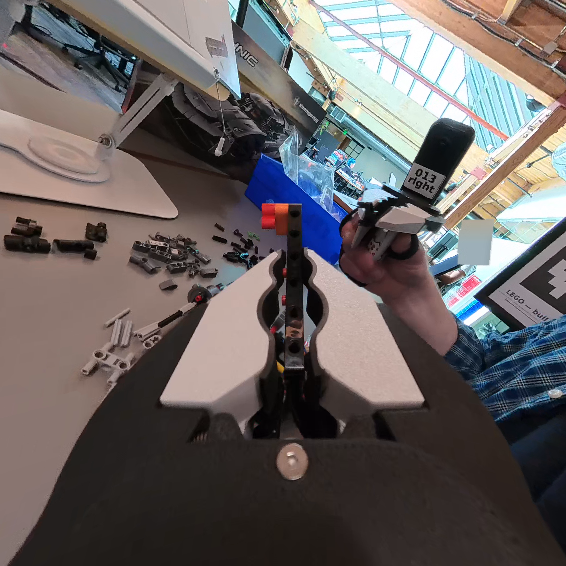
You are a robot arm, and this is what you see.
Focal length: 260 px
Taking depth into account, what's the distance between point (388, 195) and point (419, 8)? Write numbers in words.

Four thousand eight hundred fifty-two millimetres

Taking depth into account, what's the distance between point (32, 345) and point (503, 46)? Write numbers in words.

Four thousand eight hundred eighty-two millimetres

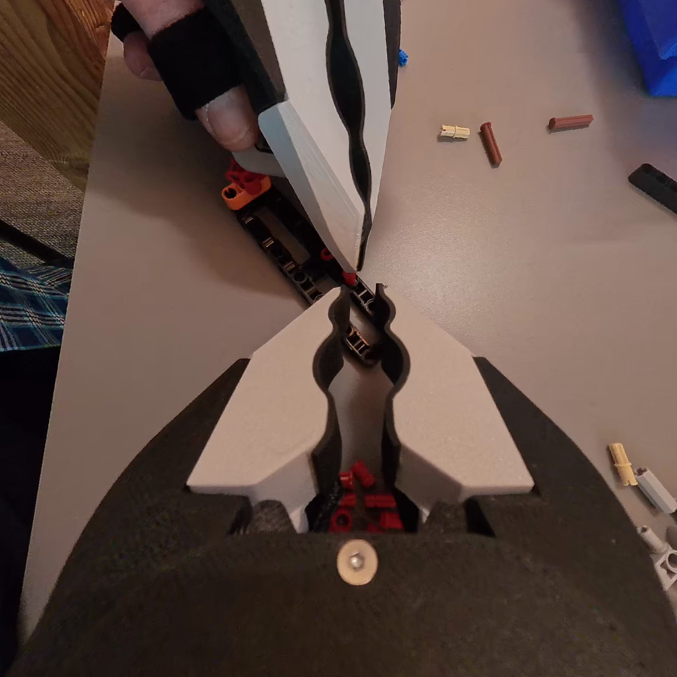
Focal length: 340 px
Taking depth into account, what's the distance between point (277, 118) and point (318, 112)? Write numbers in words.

Fourteen millimetres

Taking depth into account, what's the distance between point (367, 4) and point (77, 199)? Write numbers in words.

One thousand two hundred thirty-two millimetres

